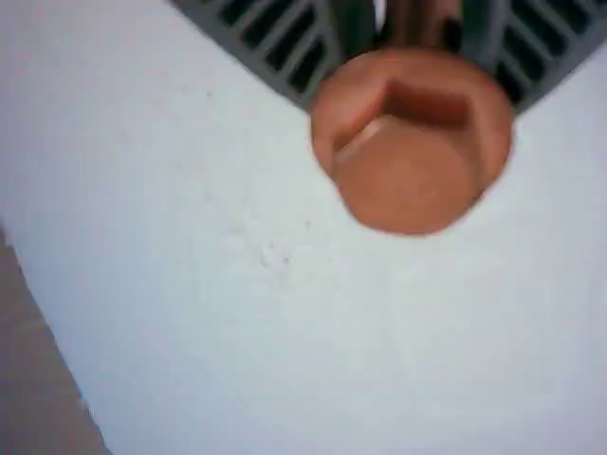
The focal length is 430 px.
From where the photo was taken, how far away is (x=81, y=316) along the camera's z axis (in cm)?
22.5

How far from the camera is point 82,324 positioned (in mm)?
224

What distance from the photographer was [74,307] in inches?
8.88

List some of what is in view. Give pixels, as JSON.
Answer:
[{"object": "copper bolt", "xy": [410, 142]}]
